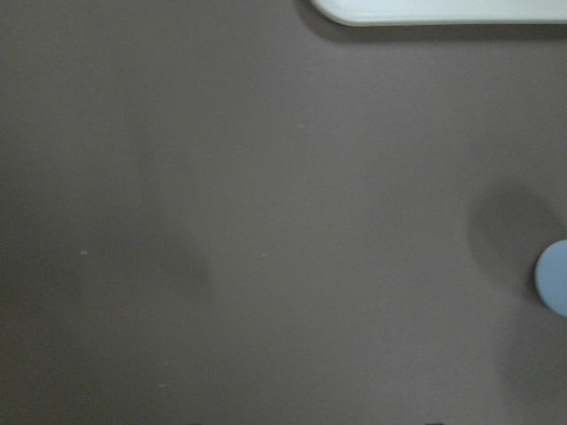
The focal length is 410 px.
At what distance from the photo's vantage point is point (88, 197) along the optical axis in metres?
0.253

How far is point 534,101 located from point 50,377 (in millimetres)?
385

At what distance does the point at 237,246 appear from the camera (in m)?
0.267

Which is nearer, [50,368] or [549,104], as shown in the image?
[50,368]

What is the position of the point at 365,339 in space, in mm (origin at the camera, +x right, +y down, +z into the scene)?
(55, 84, 278)

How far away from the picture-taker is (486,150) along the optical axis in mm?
305

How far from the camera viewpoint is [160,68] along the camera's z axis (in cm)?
26.6

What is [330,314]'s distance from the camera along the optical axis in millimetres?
275

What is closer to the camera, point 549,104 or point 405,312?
point 405,312

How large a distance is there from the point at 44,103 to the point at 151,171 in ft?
0.247

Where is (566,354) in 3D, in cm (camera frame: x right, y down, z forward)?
(21.0, 10.4, 30.5)

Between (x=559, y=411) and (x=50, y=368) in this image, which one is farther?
(x=559, y=411)

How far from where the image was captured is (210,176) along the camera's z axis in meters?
0.267

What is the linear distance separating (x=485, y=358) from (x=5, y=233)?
0.326 meters

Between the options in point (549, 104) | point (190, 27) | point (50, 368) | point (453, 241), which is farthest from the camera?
point (549, 104)

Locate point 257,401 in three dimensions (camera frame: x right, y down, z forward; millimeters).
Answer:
(-17, 119, 262)

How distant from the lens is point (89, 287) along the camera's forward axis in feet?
0.819

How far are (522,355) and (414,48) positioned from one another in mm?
237

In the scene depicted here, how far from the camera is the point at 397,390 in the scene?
27.9 centimetres

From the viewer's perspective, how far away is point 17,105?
0.249m

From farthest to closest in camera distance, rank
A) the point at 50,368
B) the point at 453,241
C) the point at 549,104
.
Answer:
the point at 549,104 > the point at 453,241 > the point at 50,368

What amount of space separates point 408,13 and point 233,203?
18.8 cm

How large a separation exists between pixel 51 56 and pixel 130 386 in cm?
20.9
